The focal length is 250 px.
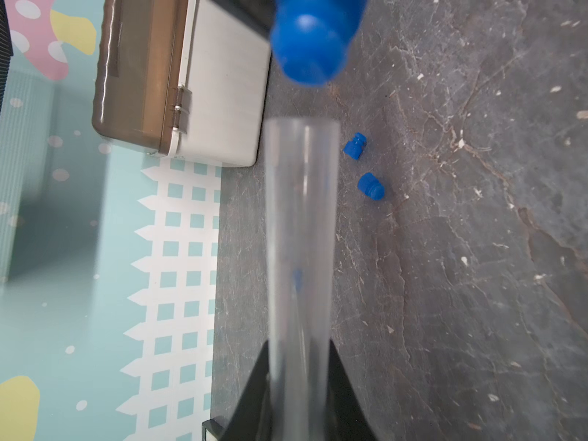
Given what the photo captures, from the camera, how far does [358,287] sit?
0.727ft

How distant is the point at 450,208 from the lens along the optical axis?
16.4 cm

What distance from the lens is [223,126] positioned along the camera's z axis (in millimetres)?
368

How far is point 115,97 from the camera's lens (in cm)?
30.3

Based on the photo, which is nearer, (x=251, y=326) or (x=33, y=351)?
(x=251, y=326)

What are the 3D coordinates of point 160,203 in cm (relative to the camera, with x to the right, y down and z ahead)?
(-29.1, -3.5, 53.9)

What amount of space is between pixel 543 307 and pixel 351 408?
0.127m

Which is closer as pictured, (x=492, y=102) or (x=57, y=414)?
(x=492, y=102)

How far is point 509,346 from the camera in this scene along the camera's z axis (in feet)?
0.440

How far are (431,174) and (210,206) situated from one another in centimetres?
51.9

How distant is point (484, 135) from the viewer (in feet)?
0.492

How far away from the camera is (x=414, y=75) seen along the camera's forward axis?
19.1 centimetres

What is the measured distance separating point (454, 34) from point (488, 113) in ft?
0.209

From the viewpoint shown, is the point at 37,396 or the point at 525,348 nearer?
the point at 525,348

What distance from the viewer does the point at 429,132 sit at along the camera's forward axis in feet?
0.585

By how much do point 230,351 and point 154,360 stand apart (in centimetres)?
17.7

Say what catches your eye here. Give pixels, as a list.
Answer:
- tube [301, 236]

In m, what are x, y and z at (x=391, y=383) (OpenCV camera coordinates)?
(0.074, 0.115, 0.189)
